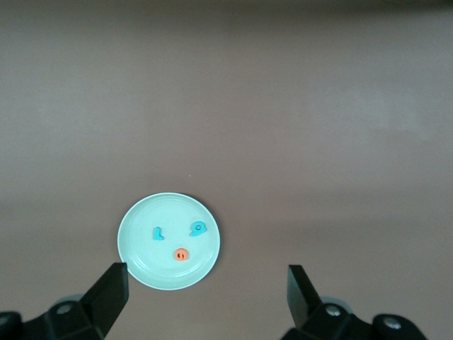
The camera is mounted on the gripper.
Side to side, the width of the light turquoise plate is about 198 mm.
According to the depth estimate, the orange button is 554 mm from the camera.
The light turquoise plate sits 554 mm from the camera.
